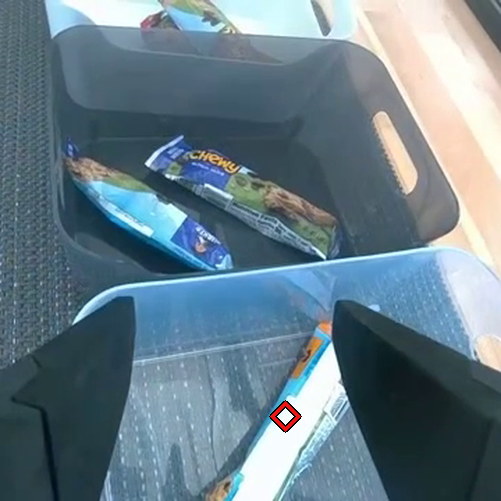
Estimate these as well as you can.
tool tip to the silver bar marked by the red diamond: 12.6cm
